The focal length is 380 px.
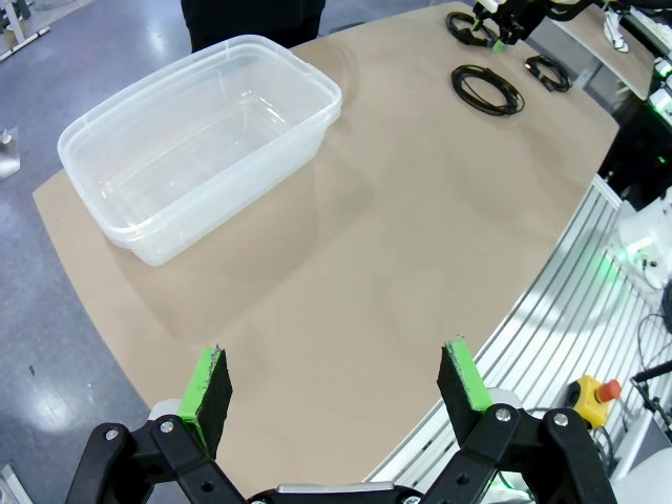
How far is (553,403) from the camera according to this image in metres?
0.591

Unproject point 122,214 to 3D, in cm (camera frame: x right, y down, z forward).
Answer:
(-28.0, -5.8, 44.5)

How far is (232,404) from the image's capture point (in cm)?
38.5

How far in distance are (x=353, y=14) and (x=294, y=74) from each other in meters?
2.363

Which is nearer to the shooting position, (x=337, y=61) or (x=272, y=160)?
(x=272, y=160)

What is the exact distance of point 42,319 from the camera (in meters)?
1.190

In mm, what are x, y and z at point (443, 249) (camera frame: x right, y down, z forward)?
(151, -13, 514)

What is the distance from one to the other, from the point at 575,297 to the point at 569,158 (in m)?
0.296

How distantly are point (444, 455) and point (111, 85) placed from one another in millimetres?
2267

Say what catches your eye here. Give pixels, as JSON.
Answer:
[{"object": "clear plastic container", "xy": [201, 158]}]

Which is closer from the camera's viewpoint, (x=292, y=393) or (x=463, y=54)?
(x=292, y=393)

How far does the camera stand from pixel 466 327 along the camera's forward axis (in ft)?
1.542

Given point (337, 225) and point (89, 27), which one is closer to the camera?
point (337, 225)

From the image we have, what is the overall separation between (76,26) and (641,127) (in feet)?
12.024

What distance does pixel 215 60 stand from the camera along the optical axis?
1.571ft

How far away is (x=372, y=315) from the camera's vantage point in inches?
17.96

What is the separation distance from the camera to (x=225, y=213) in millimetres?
455

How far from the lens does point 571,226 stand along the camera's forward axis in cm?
78.5
